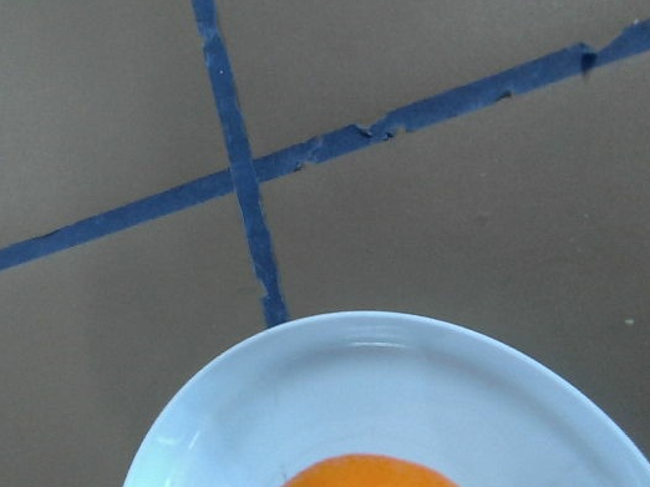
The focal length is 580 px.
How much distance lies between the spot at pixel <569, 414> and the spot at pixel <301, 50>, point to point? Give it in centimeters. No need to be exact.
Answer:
16 centimetres
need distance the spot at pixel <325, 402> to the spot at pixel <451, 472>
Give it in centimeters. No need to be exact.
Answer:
5 centimetres
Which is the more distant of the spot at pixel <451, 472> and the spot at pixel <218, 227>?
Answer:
The spot at pixel <218, 227>
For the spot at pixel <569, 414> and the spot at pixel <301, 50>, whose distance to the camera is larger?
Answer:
The spot at pixel <301, 50>
